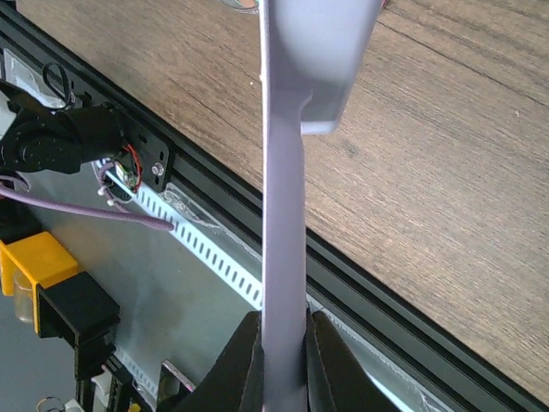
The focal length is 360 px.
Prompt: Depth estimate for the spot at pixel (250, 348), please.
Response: Roughly 7.1 cm

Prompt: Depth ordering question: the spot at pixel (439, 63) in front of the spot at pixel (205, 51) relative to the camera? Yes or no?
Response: Yes

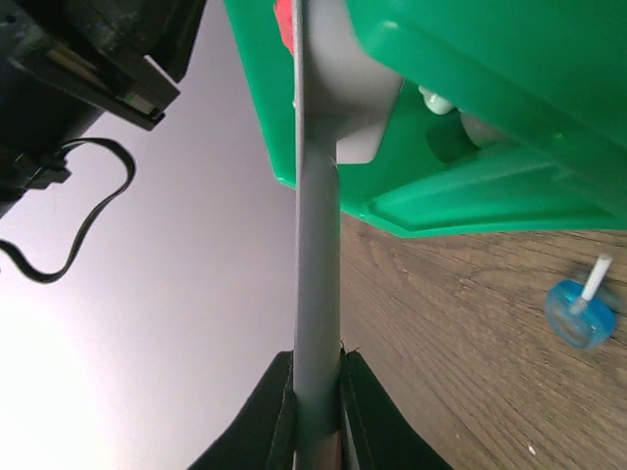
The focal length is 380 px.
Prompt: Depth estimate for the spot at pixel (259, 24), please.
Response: Roughly 14.5 cm

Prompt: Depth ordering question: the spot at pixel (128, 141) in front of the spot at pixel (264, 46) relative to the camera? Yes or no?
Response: No

